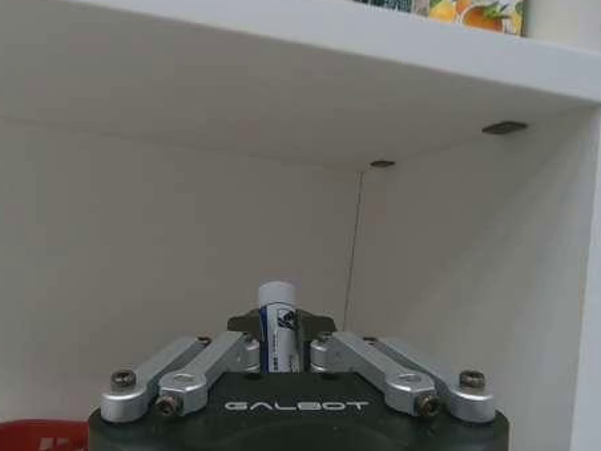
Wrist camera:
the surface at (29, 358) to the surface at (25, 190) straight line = 123 mm.
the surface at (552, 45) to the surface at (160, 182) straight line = 280 mm.
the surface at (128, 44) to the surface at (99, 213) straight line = 221 mm.
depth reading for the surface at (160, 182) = 388 mm.
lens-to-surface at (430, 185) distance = 317 mm.
